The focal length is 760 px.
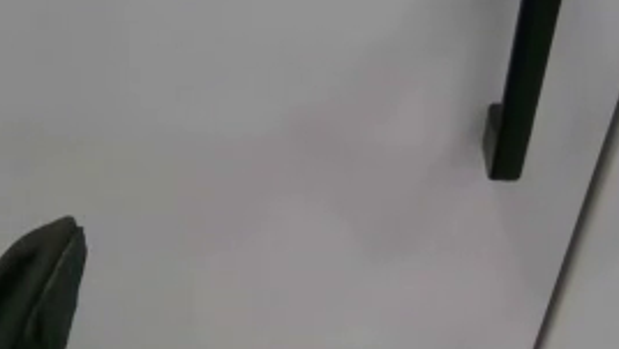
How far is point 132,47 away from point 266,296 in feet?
0.487

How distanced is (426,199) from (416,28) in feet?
0.278

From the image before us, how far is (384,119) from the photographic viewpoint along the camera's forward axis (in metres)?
0.301

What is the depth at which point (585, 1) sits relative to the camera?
0.266 m

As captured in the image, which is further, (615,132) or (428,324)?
(428,324)

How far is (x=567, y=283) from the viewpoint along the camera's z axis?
369 millimetres

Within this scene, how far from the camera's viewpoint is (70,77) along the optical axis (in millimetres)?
292

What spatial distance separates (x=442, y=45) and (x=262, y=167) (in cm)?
9.1

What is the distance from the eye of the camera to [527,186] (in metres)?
0.324

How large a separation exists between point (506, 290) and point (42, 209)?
22.3 centimetres

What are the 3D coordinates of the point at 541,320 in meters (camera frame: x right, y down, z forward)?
(0.121, 0.076, 0.385)

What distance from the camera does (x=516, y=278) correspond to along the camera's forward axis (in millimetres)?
363

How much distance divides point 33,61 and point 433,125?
0.154 metres

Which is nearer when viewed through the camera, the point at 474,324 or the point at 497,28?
the point at 497,28

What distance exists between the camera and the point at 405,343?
39.8 centimetres

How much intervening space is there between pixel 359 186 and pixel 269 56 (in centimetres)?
7.3

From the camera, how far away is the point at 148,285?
1.220ft

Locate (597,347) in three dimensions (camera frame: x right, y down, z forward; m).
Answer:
(0.155, 0.093, 0.396)

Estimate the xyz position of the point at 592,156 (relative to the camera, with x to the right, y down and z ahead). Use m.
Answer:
(0.117, -0.007, 0.313)

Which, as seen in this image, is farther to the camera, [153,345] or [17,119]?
[153,345]

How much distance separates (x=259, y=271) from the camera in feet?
1.188
